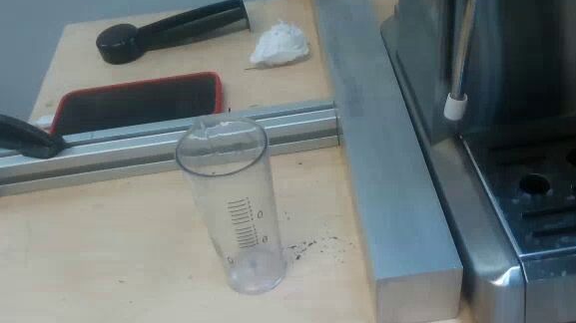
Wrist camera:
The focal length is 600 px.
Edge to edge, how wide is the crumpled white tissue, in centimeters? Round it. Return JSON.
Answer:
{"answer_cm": 5}
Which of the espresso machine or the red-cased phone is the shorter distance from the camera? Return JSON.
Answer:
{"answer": "espresso machine"}
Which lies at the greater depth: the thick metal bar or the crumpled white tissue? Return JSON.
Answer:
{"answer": "crumpled white tissue"}
